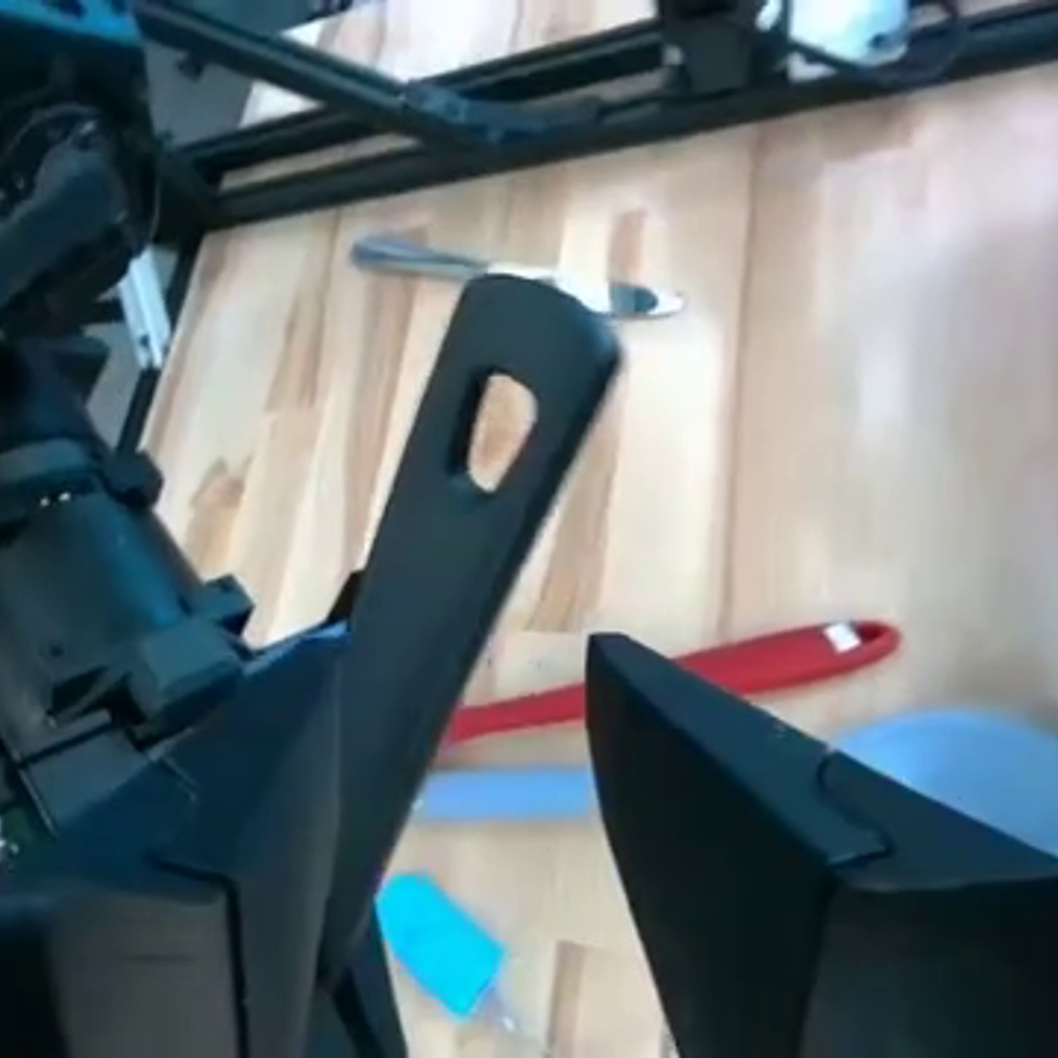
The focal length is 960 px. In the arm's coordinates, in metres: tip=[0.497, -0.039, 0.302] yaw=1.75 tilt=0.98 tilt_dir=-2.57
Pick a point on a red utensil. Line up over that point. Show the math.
Red utensil: at (789, 659)
Spot straight below the gripper: (836, 940)
Offset right in the picture ≈ 0.005 m (as if seen from straight overhead; perspective puts the point's pixel left of the landing spot)
Offset up in the picture ≈ 0.098 m
Picture right, in the arm's axes = (cos(yaw), sin(yaw)) = (cos(1.75), sin(1.75)) = (-0.178, 0.984)
Picture up, in the arm's axes = (-sin(yaw), cos(yaw)) = (-0.984, -0.178)
Move = offset right × picture right + offset up × picture up = 0.005 × (-0.178, 0.984) + 0.098 × (-0.984, -0.178) = (-0.097, -0.013) m
Target = tip + move = (0.497, -0.039) + (-0.097, -0.013) = (0.400, -0.052) m
Length of the move = √((-0.097)² + (-0.013)²) = 0.098 m
Lined up already (within 0.02 m)? 0.098 ≥ 0.02, so no
